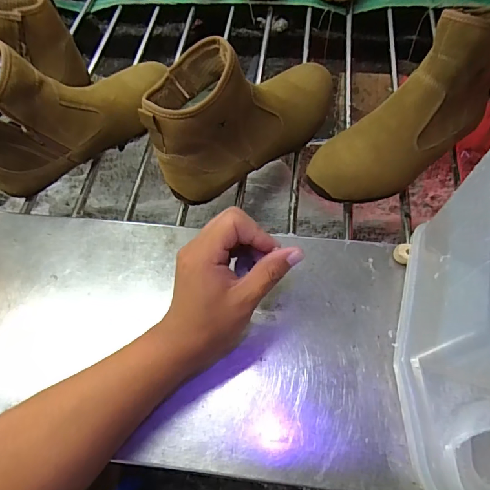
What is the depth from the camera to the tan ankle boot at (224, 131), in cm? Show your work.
Edges: (161, 172), (330, 73)
True size parallel to the image plane ≈ 23.6 cm
Apparent size = √((330 - 161)² + (172 - 73)²) = 196 px
Focal length ≈ 380 px
Distance from the camera = focal length · true size / apparent size = 380 · 23.6 / 196 = 45.8 cm
